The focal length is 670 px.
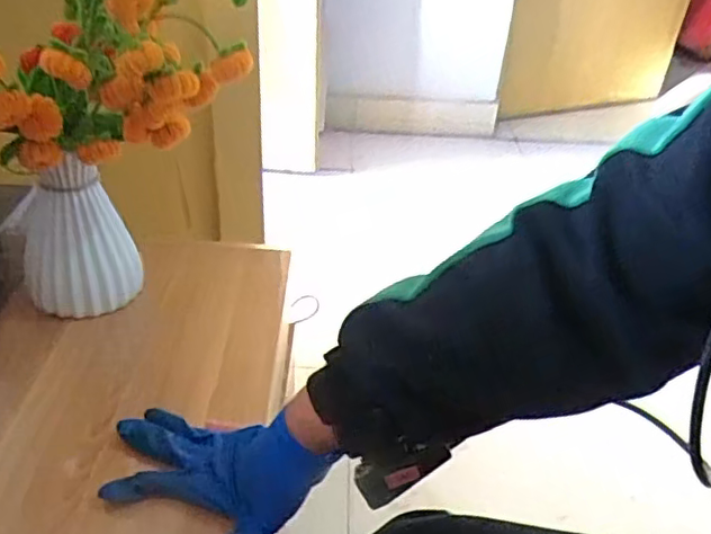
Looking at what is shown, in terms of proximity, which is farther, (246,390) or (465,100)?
(465,100)

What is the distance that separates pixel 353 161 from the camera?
8.924ft

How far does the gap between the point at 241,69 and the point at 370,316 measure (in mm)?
255

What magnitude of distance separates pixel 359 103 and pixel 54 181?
1.969 m

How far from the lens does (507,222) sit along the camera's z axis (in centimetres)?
40.5

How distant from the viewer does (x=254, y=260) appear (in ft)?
2.774

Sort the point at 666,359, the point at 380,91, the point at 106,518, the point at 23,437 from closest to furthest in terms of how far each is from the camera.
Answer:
the point at 666,359 → the point at 106,518 → the point at 23,437 → the point at 380,91

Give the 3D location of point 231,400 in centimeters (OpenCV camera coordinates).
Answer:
(-12.9, 13.9, 68.7)

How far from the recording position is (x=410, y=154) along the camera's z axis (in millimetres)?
2689

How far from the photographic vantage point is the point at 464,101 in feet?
8.829

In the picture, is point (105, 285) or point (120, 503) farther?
point (105, 285)

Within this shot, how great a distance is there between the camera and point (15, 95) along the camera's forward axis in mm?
535

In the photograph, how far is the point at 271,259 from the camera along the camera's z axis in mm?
850

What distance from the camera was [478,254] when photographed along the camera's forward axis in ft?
1.348

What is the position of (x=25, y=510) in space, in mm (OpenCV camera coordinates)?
(-245, 181, 478)

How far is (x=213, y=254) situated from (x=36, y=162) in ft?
0.880

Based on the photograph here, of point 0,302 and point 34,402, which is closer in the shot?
point 34,402

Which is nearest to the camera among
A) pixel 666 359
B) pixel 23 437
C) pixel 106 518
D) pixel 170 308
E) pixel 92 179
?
pixel 666 359

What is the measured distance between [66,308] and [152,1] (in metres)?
0.338

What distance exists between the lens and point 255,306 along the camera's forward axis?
789 millimetres

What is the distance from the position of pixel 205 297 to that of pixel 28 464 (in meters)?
0.297

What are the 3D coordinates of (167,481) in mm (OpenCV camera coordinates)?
(-147, 167, 509)

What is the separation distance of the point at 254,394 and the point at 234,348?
2.37 inches
